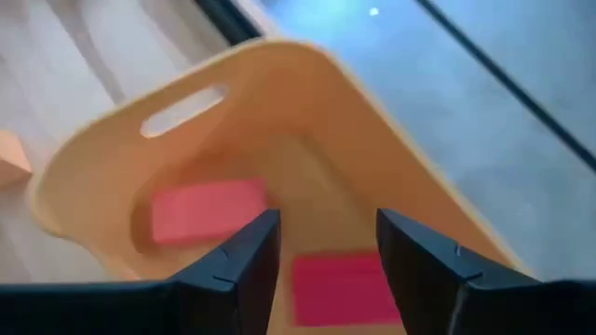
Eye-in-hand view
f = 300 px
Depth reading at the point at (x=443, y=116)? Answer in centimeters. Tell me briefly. About 87.2 cm from the camera.
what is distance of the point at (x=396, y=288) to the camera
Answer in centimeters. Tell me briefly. The depth is 8.9 cm.
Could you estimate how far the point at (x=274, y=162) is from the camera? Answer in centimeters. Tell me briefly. Somewhere near 19.3 cm.
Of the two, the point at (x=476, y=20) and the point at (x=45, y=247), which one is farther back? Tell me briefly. The point at (x=476, y=20) sits farther back.
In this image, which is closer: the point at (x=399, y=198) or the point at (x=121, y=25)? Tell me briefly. The point at (x=399, y=198), it seems.
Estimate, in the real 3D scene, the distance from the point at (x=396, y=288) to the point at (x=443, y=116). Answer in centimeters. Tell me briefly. ~88.9 cm
